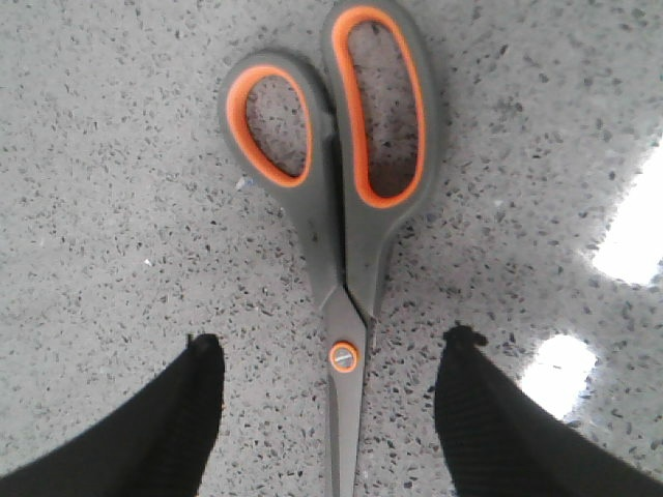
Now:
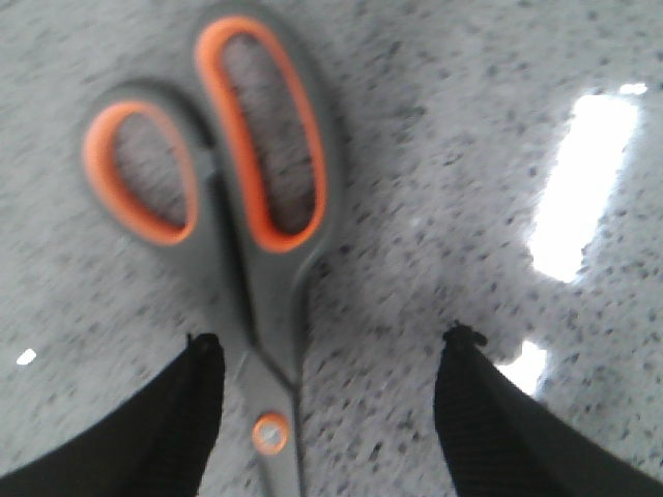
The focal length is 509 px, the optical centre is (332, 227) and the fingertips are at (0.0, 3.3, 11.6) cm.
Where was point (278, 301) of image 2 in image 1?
[367, 249]
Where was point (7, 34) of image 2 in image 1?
out of view
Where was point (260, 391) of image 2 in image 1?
[339, 323]
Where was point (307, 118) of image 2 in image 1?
[417, 99]
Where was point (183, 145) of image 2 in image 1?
[307, 107]
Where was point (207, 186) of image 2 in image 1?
[323, 145]
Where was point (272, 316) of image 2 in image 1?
[361, 261]
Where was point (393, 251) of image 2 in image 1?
[473, 224]
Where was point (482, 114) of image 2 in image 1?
[573, 118]
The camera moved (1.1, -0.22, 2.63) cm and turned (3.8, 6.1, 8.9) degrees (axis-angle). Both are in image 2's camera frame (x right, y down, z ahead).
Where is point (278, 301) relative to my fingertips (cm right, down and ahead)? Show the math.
Same point in image 1: (367, 249)
Lens distortion: small
With the camera's turn undone = (367, 249) rotated by (-3.8, -6.1, -8.9) degrees = (319, 281)
Parallax in x = 319 - 278 = 41 px
Pixels from centre = 319 - 332 = -13 px
Depth = (focal length * move right - pixels from centre * move ahead) / parallax = (509 * 1.1 - (-13) * 2.63) / 41 = (559.9 - (-34.19)) / 41 = 594.09 / 41 = 14.5 cm
Right of the camera = (x - centre x) * depth / focal length = (278 - 332) * 14.5 / 509 = -1.5 cm
Down from the camera = (y - centre y) * depth / focal length = (301 - 227) * 14.5 / 509 = 2.1 cm
Offset = (right, down, depth) - fingertips = (-1.5, 2.1, 14.5) - (0.0, 3.3, 11.6) = (-1.5, -1.2, 2.9) cm
Would closing now pinch that exact spot? no
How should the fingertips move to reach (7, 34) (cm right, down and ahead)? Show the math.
Same point in image 1: out of view, so can't triangulate
Depth ~ 16.3 cm
Right of the camera = (x - centre x) * depth / focal length = (7 - 332) * 16.3 / 509 = -10.4 cm
Down from the camera = (y - centre y) * depth / focal length = (34 - 227) * 16.3 / 509 = -6.2 cm
Offset = (right, down, depth) - fingertips = (-10.4, -6.2, 16.3) - (0.0, 3.3, 11.6) = (-10.4, -9.5, 4.7) cm
Would closing now pinch that exact spot? no
